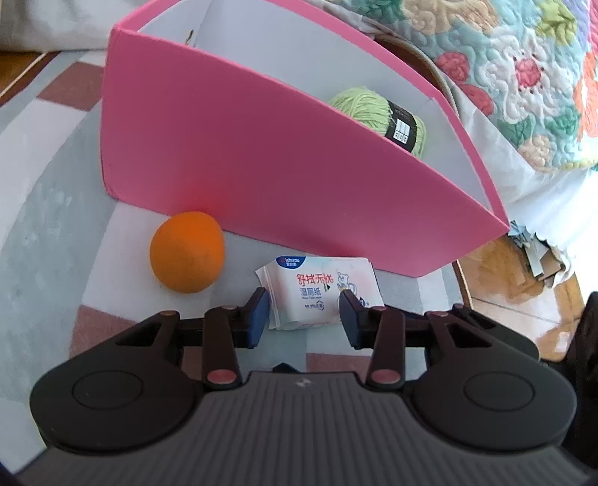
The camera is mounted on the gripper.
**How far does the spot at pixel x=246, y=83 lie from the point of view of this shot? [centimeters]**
Measured from the camera, the spot at pixel x=246, y=83 is 9 centimeters away.

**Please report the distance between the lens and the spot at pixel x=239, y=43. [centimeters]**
The z-distance from the camera to the spot at pixel x=239, y=43 is 24 centimeters.

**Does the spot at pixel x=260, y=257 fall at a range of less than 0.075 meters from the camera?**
No

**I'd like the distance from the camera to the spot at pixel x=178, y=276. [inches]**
The camera is separated from the spot at pixel x=178, y=276 by 5 inches.

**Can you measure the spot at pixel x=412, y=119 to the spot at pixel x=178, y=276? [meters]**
Measured in 3D, the distance from the spot at pixel x=412, y=119 to the spot at pixel x=178, y=276 is 0.27 meters.

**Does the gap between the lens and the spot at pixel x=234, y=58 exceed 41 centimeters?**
No

